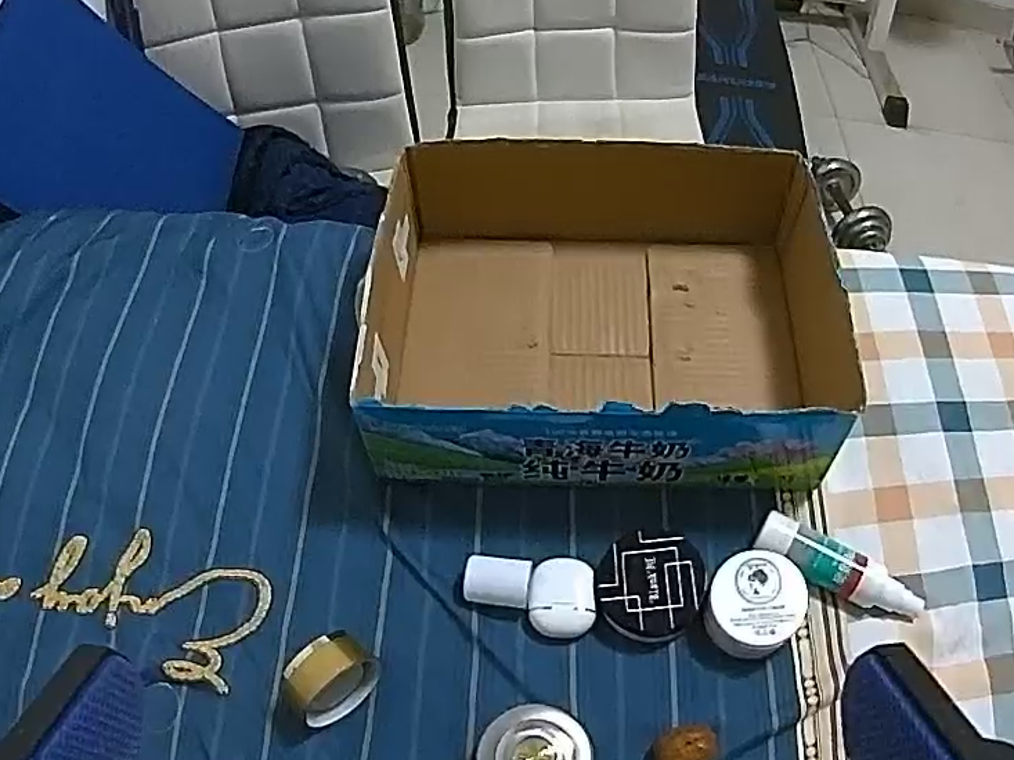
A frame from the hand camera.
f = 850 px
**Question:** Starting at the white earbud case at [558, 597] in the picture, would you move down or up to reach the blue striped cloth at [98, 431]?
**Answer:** up

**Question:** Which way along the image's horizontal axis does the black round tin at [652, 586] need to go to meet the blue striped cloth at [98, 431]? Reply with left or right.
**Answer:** left

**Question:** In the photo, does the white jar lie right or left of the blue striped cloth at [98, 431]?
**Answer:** right

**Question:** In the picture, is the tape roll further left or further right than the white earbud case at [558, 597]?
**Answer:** left

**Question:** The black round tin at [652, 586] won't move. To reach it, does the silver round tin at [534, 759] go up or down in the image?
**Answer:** up

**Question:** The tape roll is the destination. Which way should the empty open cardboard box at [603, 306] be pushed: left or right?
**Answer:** left

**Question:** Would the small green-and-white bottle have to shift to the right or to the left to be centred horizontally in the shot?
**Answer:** left

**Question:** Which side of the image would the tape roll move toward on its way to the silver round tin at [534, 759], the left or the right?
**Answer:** right

